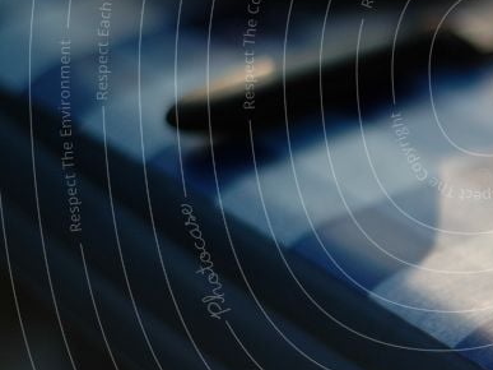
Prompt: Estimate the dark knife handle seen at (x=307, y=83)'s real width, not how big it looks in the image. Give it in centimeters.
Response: about 1.8 centimetres

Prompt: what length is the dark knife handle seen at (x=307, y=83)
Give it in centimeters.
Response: about 9.5 centimetres

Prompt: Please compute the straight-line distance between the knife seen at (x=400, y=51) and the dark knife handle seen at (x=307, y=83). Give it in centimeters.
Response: about 3.2 centimetres

